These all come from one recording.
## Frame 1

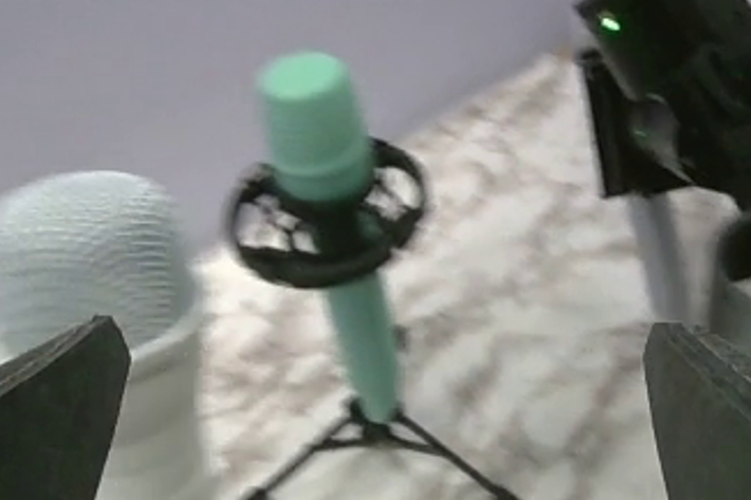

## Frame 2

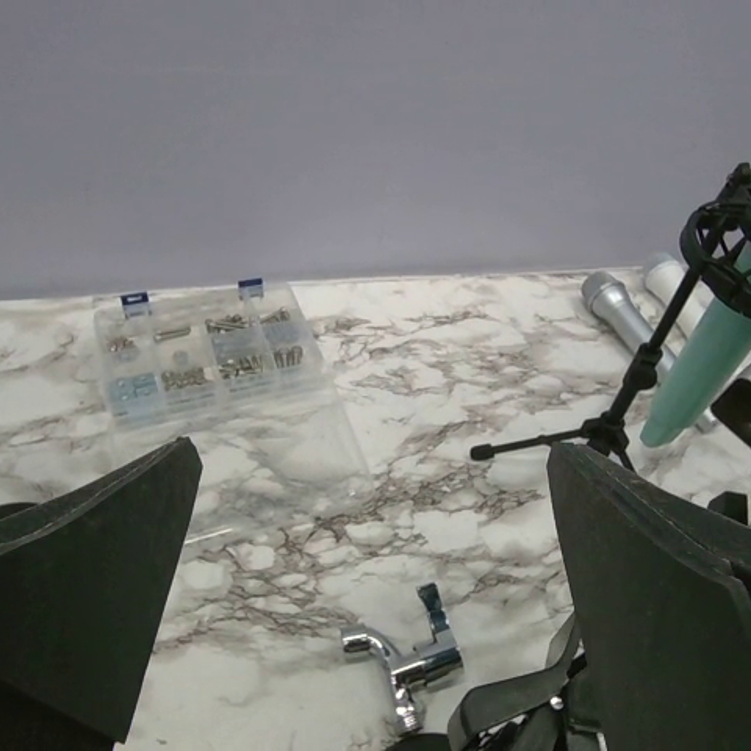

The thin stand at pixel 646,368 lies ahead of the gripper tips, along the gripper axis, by 233 mm.
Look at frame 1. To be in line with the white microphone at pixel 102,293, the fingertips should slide 62 mm to the left.
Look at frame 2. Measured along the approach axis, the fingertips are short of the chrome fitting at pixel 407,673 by 35 mm.
